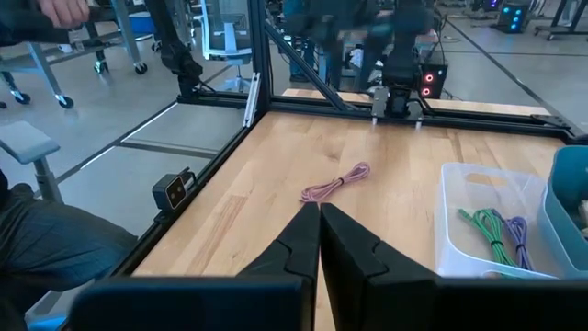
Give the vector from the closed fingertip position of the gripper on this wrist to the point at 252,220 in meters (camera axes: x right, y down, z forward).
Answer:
(-0.077, 0.071, 0.374)

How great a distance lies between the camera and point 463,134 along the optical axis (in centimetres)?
70.8

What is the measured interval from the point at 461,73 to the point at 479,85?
17.28 inches

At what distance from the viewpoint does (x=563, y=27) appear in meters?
4.856

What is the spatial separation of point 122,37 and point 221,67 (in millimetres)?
1381

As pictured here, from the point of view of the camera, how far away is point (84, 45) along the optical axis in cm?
354.4

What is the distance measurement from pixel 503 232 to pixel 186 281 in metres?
0.533

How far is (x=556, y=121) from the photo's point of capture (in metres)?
0.711

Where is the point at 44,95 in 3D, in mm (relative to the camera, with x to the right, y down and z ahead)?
(-2799, -784, 3315)

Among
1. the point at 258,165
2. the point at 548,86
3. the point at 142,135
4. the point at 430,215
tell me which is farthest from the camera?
the point at 548,86

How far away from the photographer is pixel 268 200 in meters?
0.524

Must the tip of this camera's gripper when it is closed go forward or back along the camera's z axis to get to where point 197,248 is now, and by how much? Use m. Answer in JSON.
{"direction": "forward", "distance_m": 0.327}

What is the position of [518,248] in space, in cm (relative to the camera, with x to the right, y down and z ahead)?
(31.4, 11.7, 41.1)

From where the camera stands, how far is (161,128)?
2.583 meters

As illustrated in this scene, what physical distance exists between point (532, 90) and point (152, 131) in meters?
3.799

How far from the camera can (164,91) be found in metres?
3.326

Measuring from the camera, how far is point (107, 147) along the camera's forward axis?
2303mm

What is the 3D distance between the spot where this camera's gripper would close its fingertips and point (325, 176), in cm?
47.5

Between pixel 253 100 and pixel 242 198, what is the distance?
0.340 meters

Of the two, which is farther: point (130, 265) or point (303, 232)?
point (130, 265)

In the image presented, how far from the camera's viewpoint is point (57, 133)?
2.525 meters

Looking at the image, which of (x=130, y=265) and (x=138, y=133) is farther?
(x=138, y=133)

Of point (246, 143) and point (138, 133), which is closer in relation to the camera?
point (246, 143)

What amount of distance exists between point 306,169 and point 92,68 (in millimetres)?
4741

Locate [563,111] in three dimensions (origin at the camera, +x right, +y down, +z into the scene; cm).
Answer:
(246.0, -48.4, 268.5)

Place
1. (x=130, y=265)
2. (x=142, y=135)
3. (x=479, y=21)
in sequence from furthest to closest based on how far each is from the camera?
(x=479, y=21) > (x=142, y=135) > (x=130, y=265)

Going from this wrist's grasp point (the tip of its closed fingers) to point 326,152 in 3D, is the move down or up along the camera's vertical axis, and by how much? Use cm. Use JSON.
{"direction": "up", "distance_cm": 4.7}
